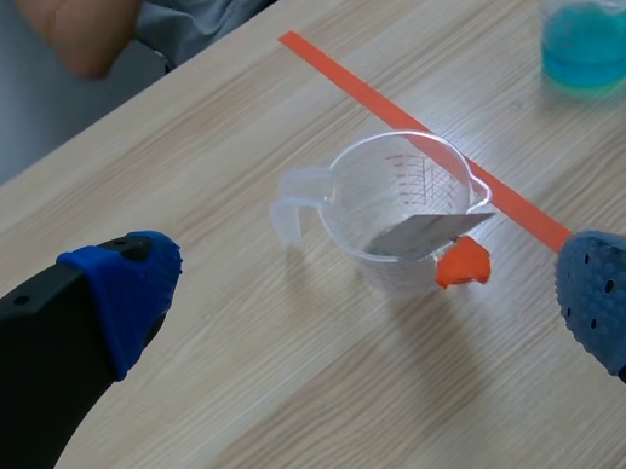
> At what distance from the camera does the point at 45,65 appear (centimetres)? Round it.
Roughly 83 centimetres.
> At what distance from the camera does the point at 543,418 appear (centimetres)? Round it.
Roughly 28 centimetres.
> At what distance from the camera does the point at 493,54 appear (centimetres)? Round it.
Roughly 44 centimetres.
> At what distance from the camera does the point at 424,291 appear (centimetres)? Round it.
Roughly 34 centimetres.
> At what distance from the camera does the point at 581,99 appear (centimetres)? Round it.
Roughly 39 centimetres.
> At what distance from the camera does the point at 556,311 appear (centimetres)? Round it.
Roughly 31 centimetres.
